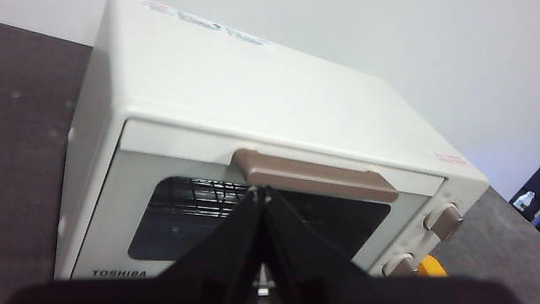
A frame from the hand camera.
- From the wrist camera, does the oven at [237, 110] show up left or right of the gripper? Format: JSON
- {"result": "left"}
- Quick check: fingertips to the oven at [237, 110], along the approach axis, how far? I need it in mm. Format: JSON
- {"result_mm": 165}
